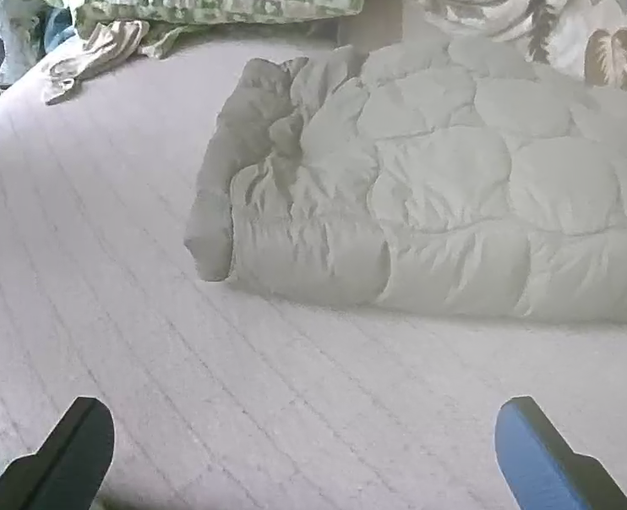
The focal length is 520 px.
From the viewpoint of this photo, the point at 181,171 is 50.7 cm away.
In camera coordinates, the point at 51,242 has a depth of 41.3 cm.
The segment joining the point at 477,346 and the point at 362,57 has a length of 30.6 cm.
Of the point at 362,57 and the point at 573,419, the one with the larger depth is the point at 362,57.
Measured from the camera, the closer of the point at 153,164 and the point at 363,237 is the point at 363,237.
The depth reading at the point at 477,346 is 34.6 cm.
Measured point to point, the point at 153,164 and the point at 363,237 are 29.5 cm apart.
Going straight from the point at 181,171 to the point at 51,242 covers 15.3 cm.
